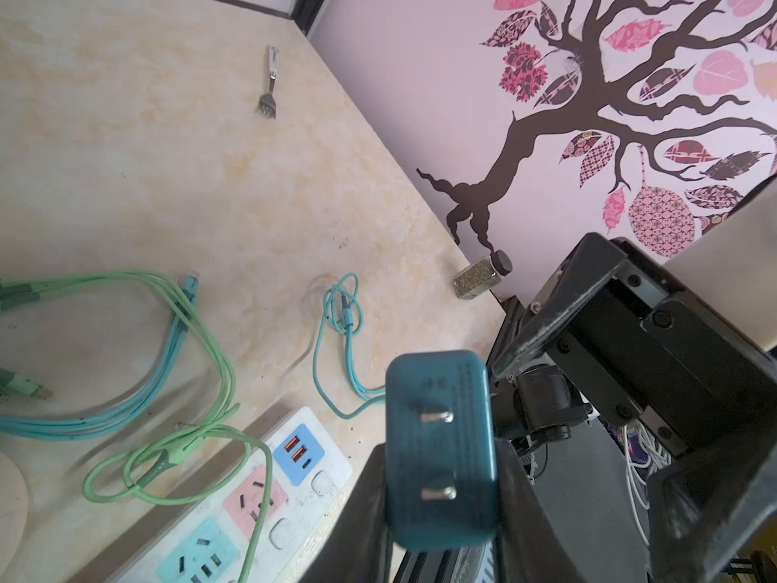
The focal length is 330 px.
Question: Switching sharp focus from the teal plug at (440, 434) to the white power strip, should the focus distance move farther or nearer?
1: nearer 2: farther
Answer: 2: farther

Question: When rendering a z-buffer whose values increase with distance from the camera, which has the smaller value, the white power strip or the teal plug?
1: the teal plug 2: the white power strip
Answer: 1: the teal plug

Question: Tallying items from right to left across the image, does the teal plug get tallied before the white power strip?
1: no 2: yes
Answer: 2: yes

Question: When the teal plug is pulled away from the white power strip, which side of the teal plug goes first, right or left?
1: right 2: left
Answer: 1: right

